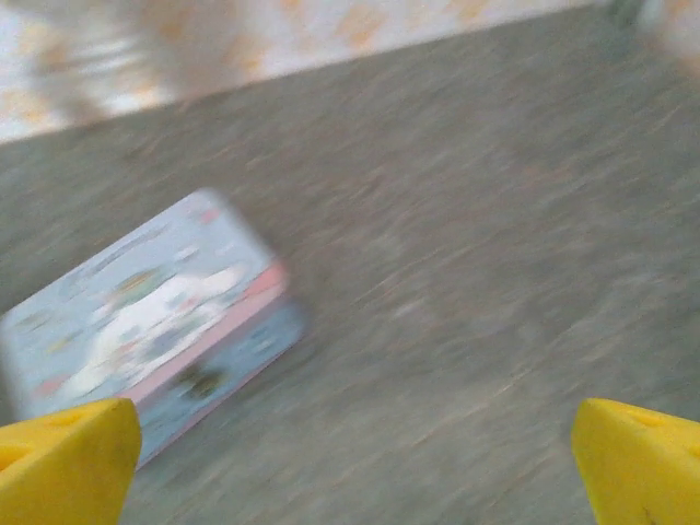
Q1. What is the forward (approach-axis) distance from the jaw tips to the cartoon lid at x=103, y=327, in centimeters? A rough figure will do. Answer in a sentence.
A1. In the gripper's forward direction, the gap from the tips to the cartoon lid at x=103, y=327 measures 17 centimeters.

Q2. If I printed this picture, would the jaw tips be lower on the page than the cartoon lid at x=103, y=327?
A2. Yes.

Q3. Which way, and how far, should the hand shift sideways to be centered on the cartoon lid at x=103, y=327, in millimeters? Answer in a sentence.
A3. Lining my fingers up with the cartoon lid at x=103, y=327 takes a sideways move of 168 millimeters left.

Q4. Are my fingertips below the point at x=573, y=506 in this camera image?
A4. No.

